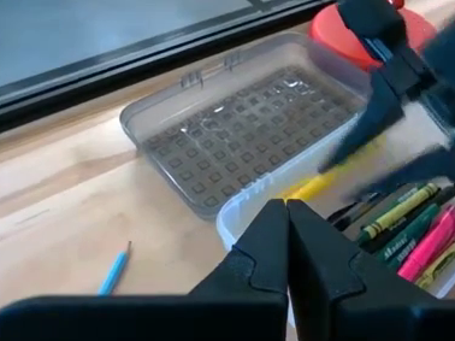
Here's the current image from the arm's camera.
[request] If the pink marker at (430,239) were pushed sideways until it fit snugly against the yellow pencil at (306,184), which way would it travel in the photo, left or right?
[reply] left
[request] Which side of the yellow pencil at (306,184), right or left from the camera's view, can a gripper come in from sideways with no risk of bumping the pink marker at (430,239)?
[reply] left
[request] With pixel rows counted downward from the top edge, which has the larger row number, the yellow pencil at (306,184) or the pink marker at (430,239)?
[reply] the pink marker
